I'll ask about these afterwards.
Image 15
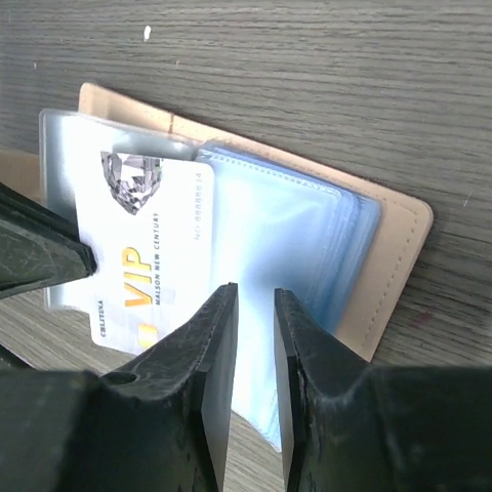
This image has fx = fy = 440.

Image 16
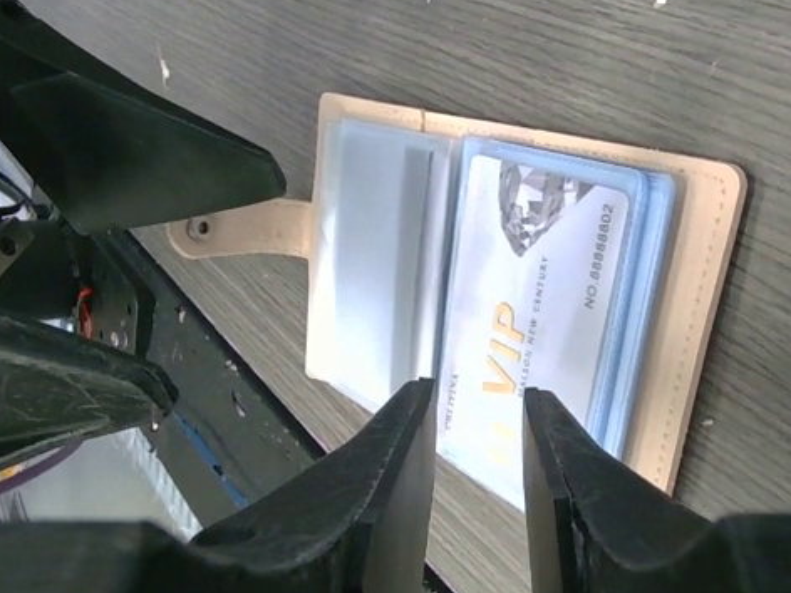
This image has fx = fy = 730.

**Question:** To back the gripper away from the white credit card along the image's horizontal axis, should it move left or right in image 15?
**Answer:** Right.

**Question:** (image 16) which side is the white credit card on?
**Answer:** Right.

